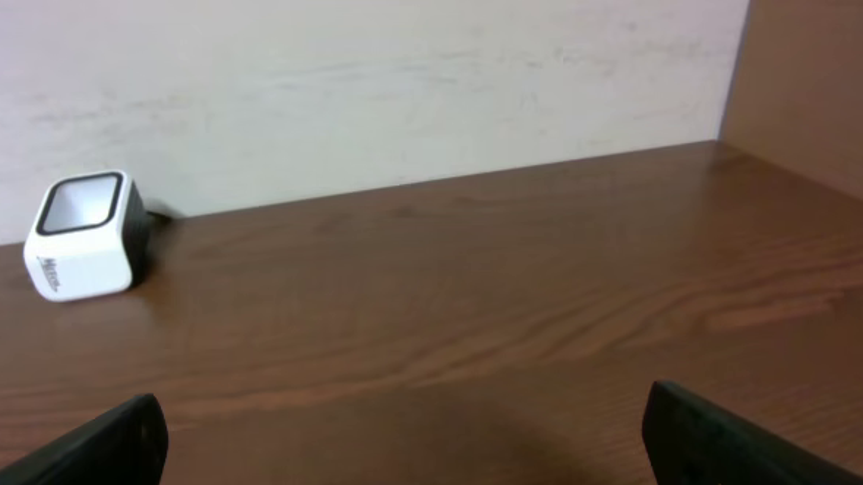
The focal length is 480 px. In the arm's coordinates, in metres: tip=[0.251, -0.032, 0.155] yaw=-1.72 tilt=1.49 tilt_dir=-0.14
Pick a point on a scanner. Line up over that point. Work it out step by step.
Scanner: pixel (82, 237)
Where the gripper would land: below the picture
Gap right in the picture ≈ -0.300 m
Gap up in the picture ≈ 0.321 m
Picture right, in the arm's axes = (cos(yaw), sin(yaw)) = (cos(-1.72), sin(-1.72)) = (-0.149, -0.989)
Picture up, in the arm's axes = (-sin(yaw), cos(yaw)) = (0.989, -0.149)
Move = gap right × picture right + gap up × picture up = -0.300 × (-0.149, -0.989) + 0.321 × (0.989, -0.149) = (0.362, 0.249) m
Goal = tip + move = (0.251, -0.032) + (0.362, 0.249) = (0.613, 0.217) m
Length of the move = √(0.362² + 0.249²) = 0.439 m
Lined up already (within 0.02 m)? 0.439 ≥ 0.02, so no
